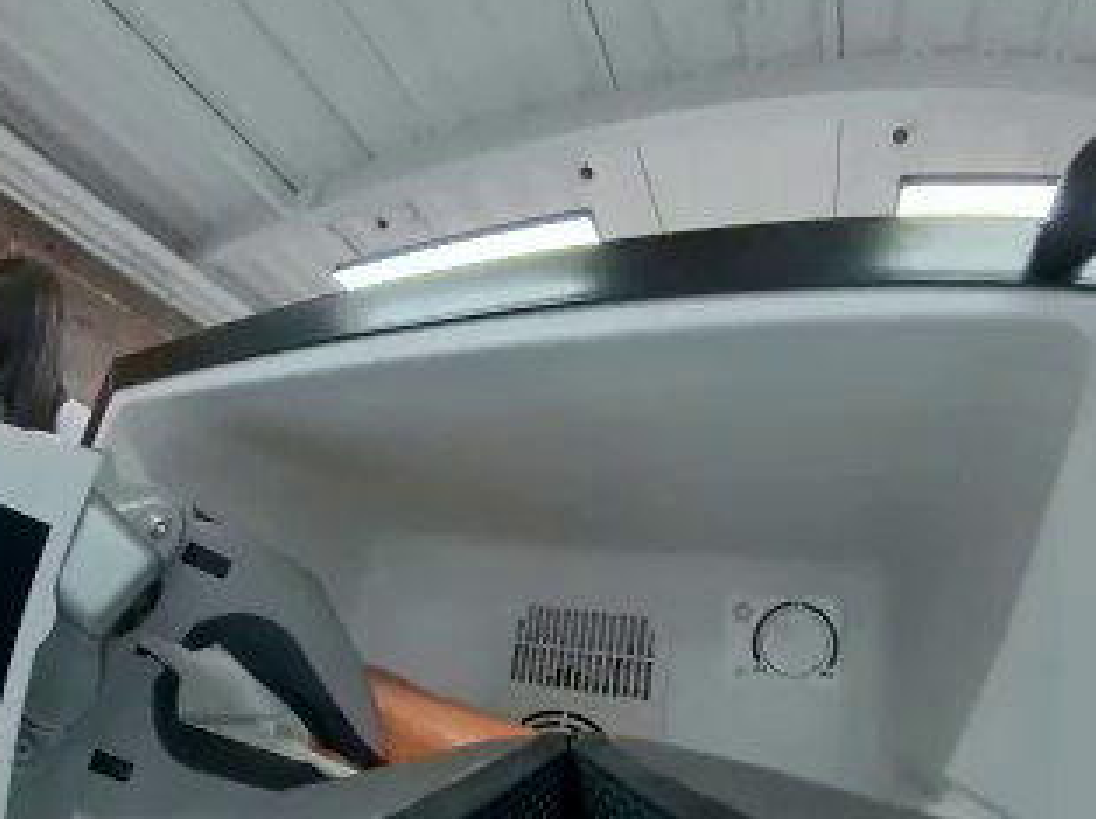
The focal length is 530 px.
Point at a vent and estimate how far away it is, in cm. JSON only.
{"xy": [583, 649], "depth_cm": 30.9}
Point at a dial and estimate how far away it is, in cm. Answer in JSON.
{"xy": [793, 635], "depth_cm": 26.8}
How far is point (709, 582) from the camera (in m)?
0.294
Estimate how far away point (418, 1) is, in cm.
128.5
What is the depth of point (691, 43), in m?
1.351
